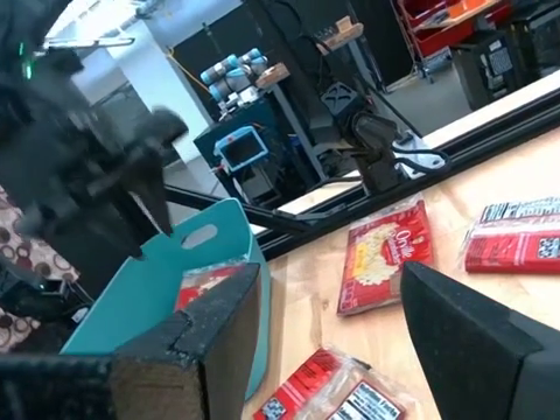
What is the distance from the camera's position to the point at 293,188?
2.736 meters

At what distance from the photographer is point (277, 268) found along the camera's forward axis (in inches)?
21.24

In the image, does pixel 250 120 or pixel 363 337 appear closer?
pixel 363 337

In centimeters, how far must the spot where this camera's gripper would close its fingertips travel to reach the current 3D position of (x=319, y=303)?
32.6

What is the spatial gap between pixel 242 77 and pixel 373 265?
2.296m

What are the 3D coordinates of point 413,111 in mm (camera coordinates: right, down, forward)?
(1156, -851, 3221)

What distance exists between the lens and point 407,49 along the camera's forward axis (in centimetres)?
380.0

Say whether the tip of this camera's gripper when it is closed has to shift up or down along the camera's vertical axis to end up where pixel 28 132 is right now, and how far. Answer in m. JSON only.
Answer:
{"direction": "up", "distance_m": 0.084}

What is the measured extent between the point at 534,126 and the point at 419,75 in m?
3.761

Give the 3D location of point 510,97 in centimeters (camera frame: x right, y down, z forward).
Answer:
(37.4, -18.3, 59.6)

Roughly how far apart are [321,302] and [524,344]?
372 mm

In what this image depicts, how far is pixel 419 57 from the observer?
362.7 cm

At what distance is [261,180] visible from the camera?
2658 millimetres

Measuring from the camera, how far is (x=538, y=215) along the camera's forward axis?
336mm

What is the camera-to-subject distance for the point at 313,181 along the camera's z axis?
2736 millimetres

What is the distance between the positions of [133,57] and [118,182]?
4494 millimetres

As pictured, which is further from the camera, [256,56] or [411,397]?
[256,56]

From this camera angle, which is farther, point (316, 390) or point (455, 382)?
point (316, 390)

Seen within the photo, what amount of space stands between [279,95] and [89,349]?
2266mm

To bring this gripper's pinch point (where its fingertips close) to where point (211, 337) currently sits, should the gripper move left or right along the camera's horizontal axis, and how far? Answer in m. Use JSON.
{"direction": "left", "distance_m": 0.026}

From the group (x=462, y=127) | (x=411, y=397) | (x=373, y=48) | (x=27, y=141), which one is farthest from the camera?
(x=373, y=48)

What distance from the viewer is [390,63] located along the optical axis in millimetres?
3841

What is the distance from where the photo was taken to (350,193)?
1.882 ft

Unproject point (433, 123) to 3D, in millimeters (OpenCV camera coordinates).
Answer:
(1143, -646, 2767)

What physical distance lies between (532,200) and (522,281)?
0.099 m

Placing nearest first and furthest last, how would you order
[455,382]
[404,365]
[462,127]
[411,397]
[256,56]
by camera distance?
[455,382] → [411,397] → [404,365] → [462,127] → [256,56]

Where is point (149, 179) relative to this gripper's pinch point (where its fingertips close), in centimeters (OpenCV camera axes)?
(-13.4, -4.8, 24.4)
